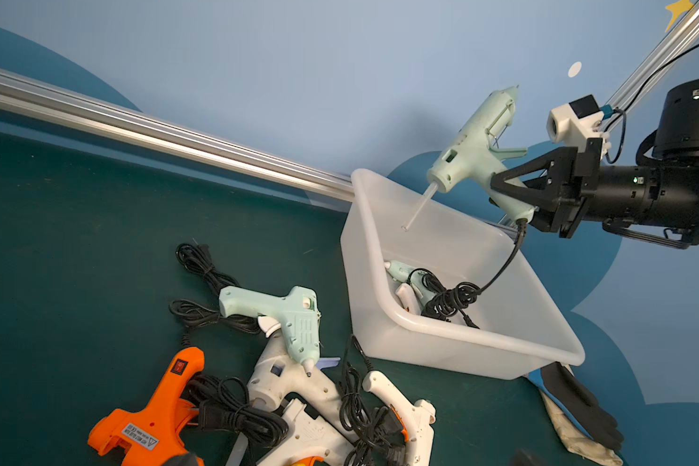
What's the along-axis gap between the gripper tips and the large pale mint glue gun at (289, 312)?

22.4 centimetres

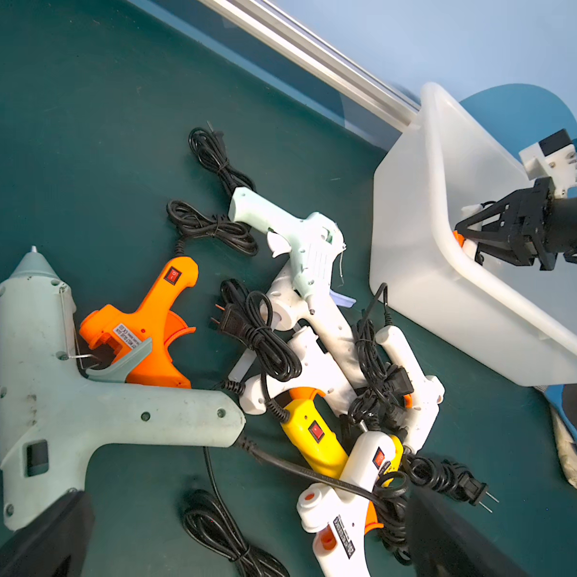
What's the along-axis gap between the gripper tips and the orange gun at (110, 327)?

13.3 centimetres

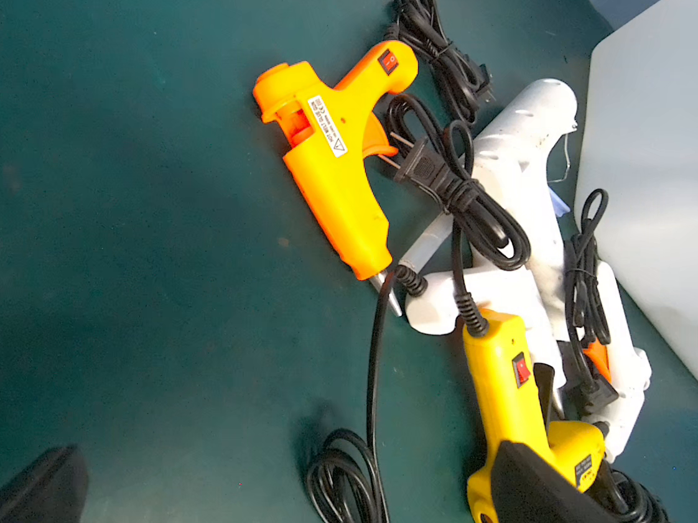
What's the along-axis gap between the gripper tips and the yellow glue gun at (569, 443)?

8.7 centimetres

